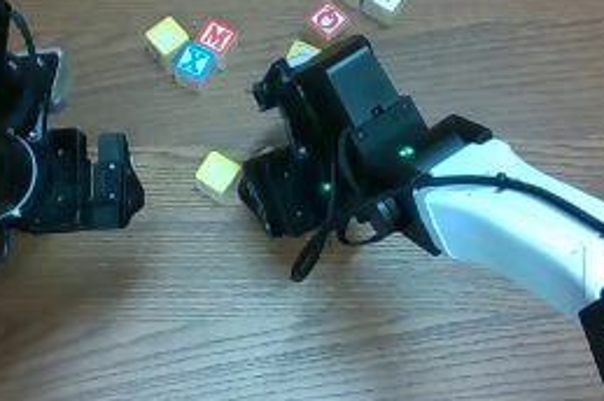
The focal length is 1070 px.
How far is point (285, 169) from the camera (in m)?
0.819
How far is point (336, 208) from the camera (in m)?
0.800
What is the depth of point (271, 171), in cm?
81.4
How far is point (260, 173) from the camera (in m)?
0.832
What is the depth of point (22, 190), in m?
0.678
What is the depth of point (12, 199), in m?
0.675
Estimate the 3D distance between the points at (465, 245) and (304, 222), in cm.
21.1
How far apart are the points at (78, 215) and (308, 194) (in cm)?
20.1
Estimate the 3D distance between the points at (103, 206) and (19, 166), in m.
0.069
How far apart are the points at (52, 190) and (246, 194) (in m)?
0.235
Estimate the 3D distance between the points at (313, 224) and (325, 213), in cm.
1.3
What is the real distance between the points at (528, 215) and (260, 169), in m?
0.291
